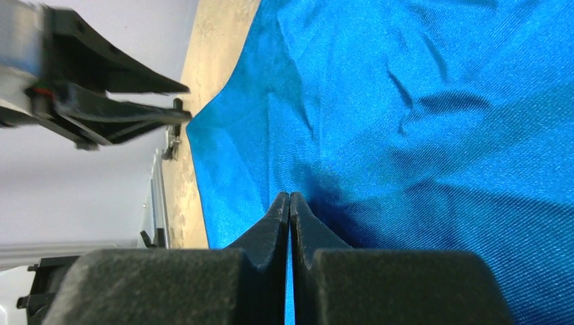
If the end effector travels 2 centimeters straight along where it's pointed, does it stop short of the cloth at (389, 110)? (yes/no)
no

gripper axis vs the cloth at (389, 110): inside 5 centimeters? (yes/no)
no

